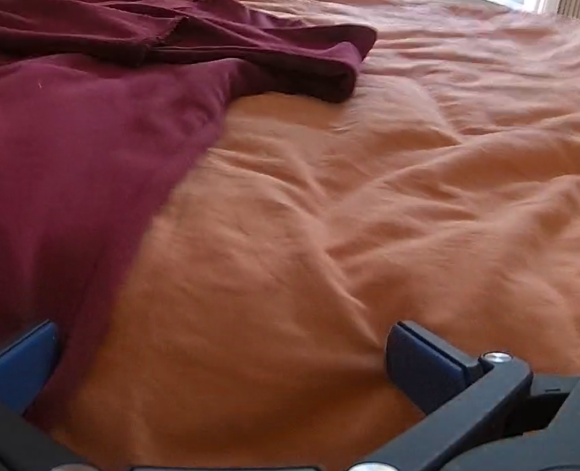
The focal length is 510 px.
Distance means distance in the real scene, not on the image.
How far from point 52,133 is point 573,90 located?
50.4cm

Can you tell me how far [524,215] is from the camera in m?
0.235

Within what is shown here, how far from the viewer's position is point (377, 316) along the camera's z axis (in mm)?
158

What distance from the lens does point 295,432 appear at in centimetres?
13.7

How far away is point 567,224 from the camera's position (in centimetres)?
24.3

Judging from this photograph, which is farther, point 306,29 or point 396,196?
point 306,29

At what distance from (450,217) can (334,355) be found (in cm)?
10.6

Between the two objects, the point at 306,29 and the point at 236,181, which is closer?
the point at 236,181

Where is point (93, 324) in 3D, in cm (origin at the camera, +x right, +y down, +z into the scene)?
(-5.7, 2.7, 14.0)

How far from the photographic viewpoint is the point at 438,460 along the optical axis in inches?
2.60

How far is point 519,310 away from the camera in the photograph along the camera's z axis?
0.162m

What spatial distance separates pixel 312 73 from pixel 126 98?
135 millimetres

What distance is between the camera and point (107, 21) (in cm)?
36.2

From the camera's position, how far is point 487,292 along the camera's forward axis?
0.168 m

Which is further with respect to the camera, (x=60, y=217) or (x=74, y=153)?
(x=74, y=153)

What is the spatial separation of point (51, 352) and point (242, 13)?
1.459ft

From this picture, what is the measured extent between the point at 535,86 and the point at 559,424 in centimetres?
48.7

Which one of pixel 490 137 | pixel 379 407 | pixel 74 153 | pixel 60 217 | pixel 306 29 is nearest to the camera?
pixel 379 407

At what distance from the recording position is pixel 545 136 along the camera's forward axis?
0.337 meters

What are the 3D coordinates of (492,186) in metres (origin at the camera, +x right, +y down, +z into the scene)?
(0.113, -0.026, 0.267)

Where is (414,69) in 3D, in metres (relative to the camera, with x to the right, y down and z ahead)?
(0.126, -0.160, 0.473)

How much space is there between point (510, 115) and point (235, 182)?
276 mm

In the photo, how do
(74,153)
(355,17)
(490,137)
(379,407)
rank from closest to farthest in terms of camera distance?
(379,407) → (74,153) → (490,137) → (355,17)
